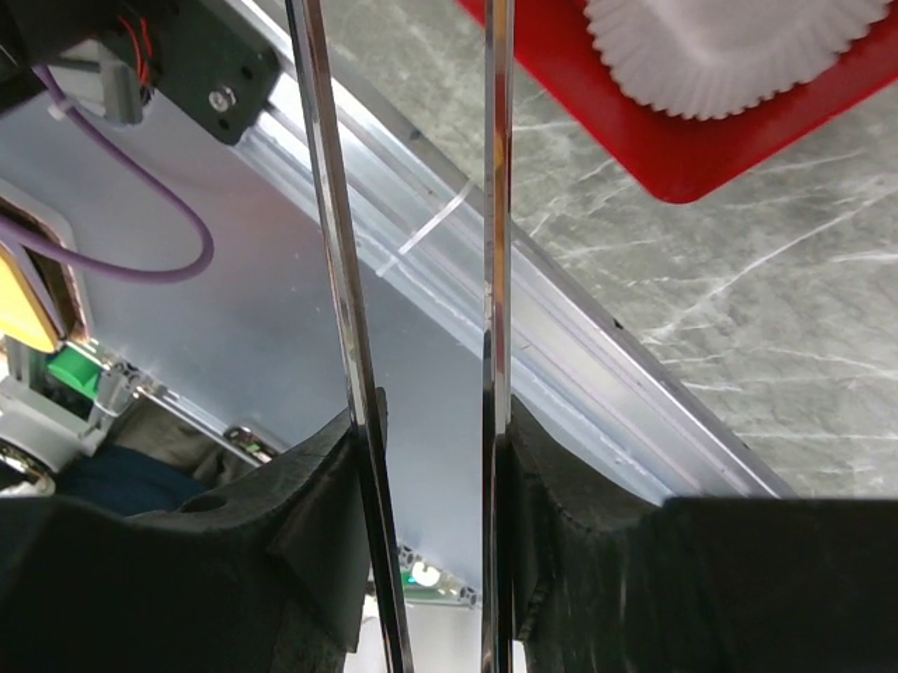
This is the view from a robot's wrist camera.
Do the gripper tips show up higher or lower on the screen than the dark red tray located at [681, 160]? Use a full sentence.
In the image, the gripper tips appear lower than the dark red tray located at [681, 160].
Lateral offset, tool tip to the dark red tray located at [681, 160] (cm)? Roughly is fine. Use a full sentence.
The sideways correction needed to align the end effector with the dark red tray located at [681, 160] is 8 cm right.
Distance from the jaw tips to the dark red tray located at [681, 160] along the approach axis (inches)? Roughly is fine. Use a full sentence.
Projected onto the approach axis, the distance from the fingertips to the dark red tray located at [681, 160] comes to 3 in.
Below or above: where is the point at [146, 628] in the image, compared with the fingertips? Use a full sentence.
In the image, the point at [146, 628] is below the fingertips.
